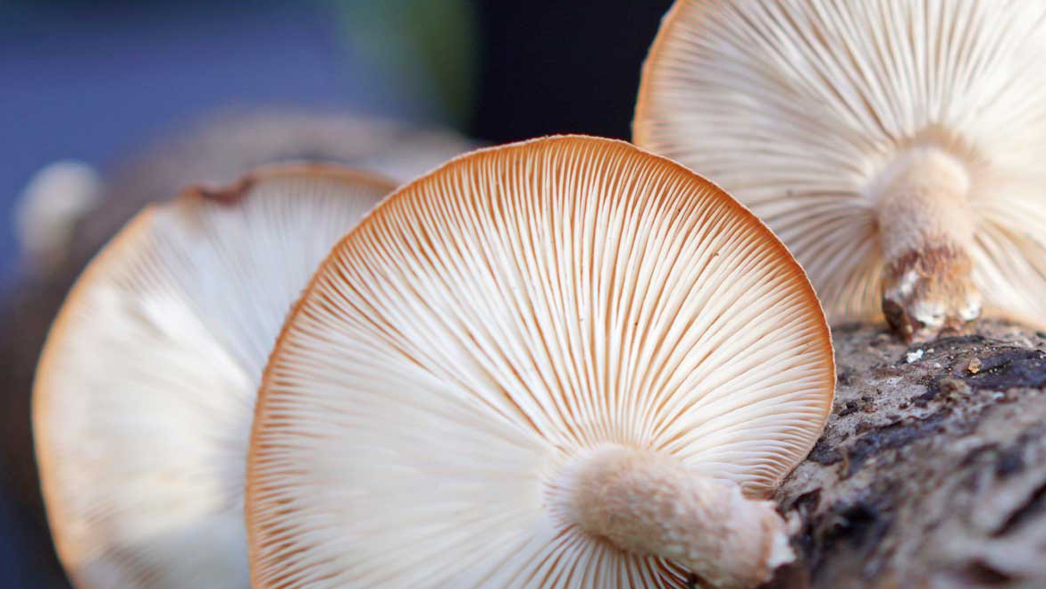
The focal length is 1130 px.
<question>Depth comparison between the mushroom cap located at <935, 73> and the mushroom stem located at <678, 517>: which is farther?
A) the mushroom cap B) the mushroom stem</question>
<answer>A)</answer>
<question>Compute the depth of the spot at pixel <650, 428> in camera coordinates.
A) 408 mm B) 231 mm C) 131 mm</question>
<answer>C)</answer>
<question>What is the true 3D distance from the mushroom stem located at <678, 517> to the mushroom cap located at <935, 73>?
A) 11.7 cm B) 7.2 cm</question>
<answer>B)</answer>
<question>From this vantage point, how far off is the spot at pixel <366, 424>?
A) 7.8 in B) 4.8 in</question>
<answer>B)</answer>
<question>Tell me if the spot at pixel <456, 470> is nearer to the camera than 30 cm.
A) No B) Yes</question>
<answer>B)</answer>
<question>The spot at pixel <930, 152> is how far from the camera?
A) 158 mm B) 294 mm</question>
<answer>A)</answer>
